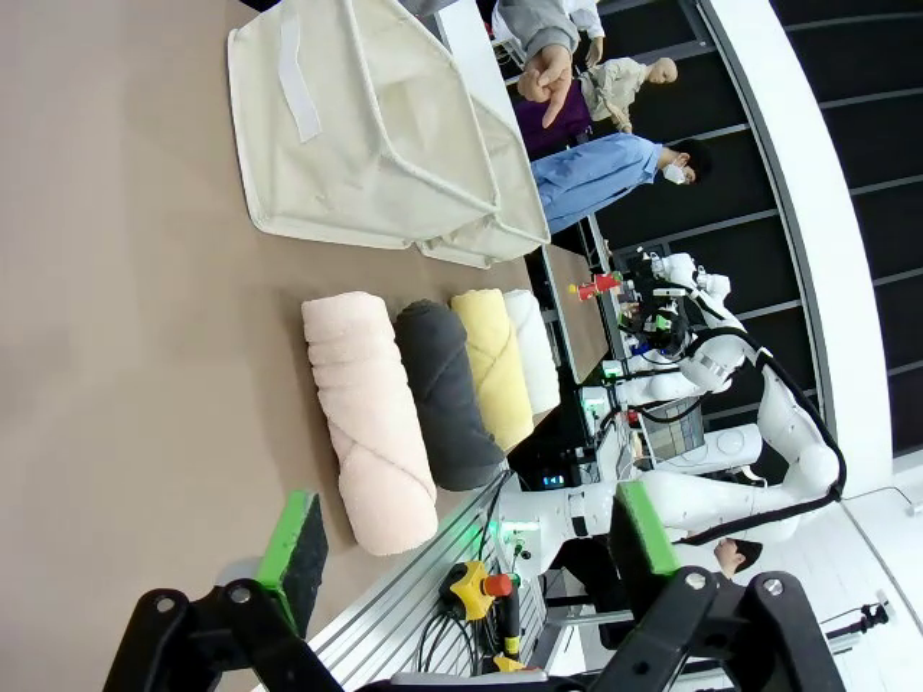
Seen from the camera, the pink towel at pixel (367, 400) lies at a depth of 401 millimetres.
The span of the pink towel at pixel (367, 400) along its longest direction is 209 millimetres.
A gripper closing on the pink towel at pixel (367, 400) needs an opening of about 71 millimetres.
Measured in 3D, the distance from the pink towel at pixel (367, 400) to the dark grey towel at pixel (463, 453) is 172 millimetres.
